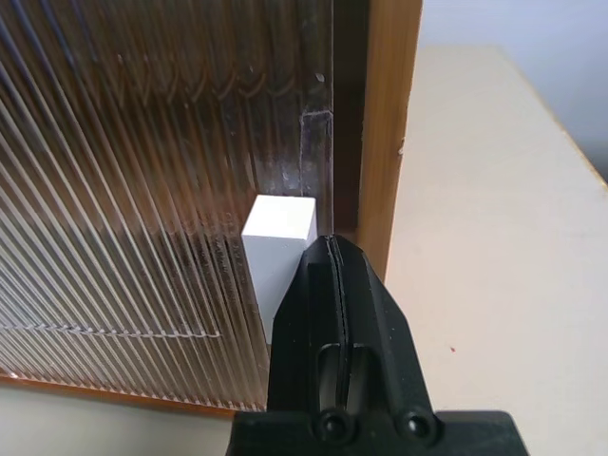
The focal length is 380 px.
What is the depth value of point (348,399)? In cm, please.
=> That's 7.3 cm.
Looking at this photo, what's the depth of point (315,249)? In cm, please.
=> Close to 9.4 cm.
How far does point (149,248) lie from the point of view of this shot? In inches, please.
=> 4.7 in from the camera.
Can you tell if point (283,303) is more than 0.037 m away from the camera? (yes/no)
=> Yes.
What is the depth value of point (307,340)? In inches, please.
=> About 2.7 in from the camera.
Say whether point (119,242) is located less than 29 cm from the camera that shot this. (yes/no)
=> Yes.
